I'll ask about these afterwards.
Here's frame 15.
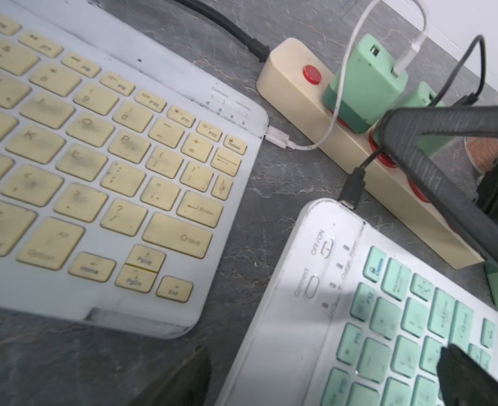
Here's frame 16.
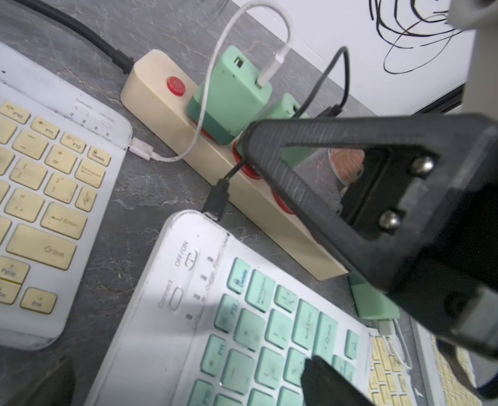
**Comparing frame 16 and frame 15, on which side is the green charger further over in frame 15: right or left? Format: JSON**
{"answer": "right"}

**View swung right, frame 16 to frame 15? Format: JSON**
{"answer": "no"}

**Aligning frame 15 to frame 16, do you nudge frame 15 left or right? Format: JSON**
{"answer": "left"}

